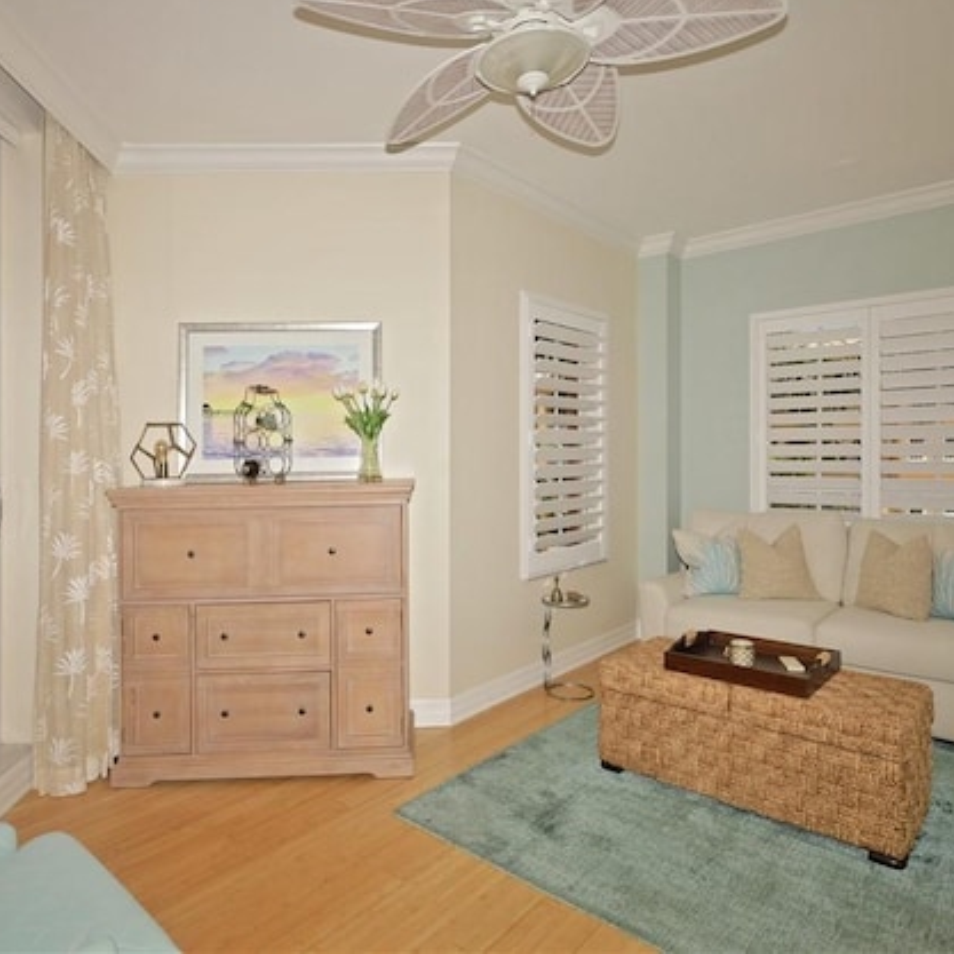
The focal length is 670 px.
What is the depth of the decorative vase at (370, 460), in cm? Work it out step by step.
Edge pixels: (371, 438), (370, 482)
Real size ≈ 21.3 cm
Size in the image = √((371 − 370)² + (482 − 438)²) = 44 px
Depth = focal length × real size ÷ size in the image = 670 × 21.3 ÷ 44 = 324.3 cm
